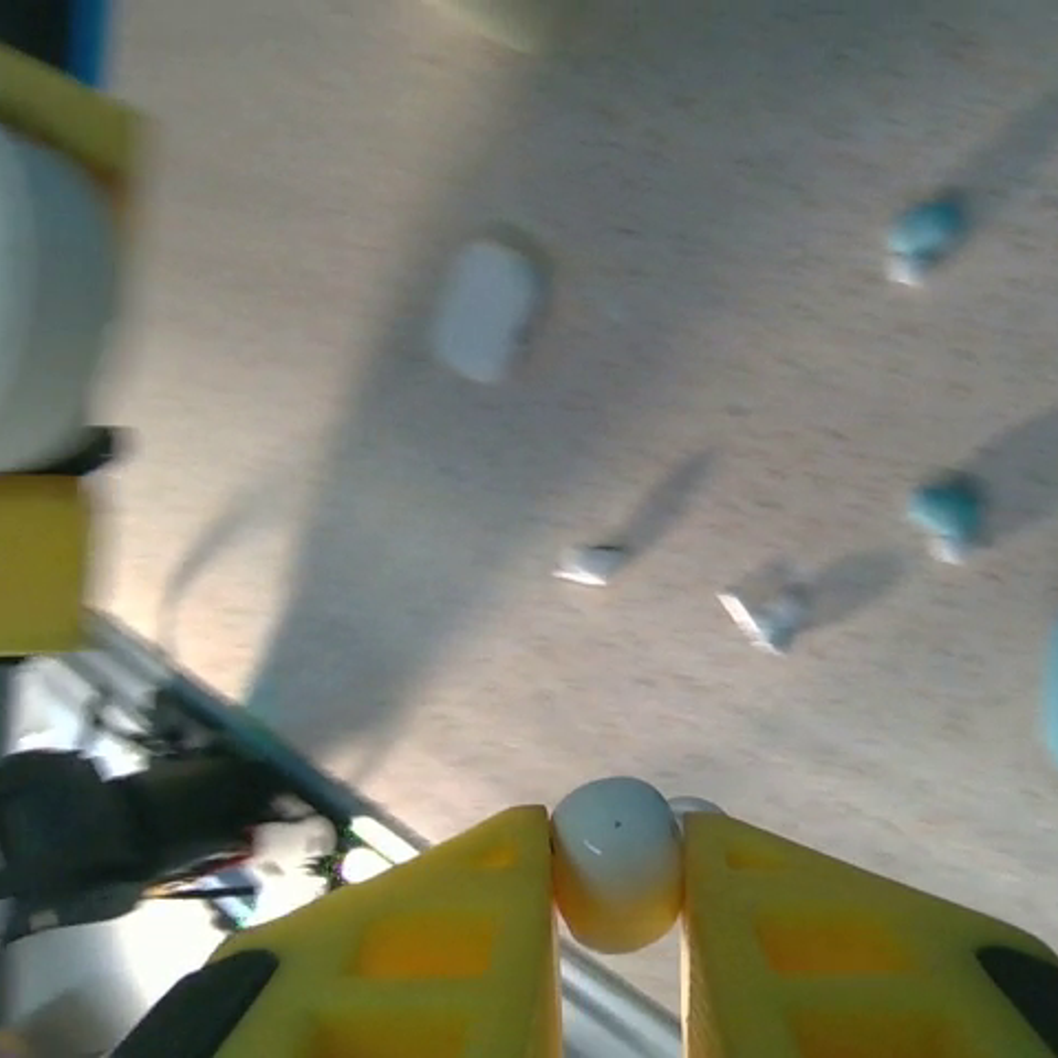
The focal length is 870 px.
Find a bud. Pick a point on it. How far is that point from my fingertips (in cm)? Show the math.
Where the fingertips would meet: at (622, 858), depth ≈ 9.3 cm
Bud: at (613, 856), depth ≈ 8.2 cm
Ahead = object depth − fingertip depth = 8.2 − 9.3 = -1.1 cm
Right of the fingertips ≈ -0.1 cm
Down from the fingertips ≈ -0.4 cm
Total distance = √(ahead² + right² + down²) = √((-1.1)² + (-0.1)² + (-0.4)²) = 1.2 cm
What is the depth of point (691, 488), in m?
0.347
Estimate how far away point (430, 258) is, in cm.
41.9
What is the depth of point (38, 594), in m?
0.112
